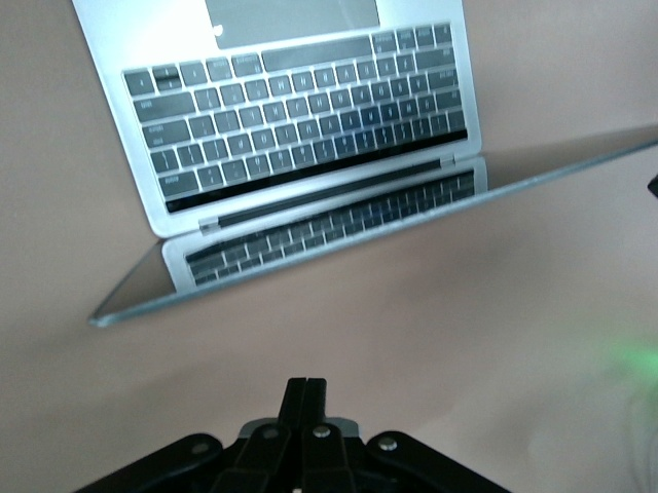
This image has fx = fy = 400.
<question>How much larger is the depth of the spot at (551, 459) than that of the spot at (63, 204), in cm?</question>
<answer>Roughly 21.6 centimetres.</answer>
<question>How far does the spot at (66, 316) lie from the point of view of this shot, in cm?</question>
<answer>Roughly 29.2 centimetres.</answer>
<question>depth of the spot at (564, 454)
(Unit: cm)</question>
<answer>Roughly 50.3 centimetres.</answer>
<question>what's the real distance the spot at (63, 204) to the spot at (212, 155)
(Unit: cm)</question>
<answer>Roughly 11.0 centimetres.</answer>
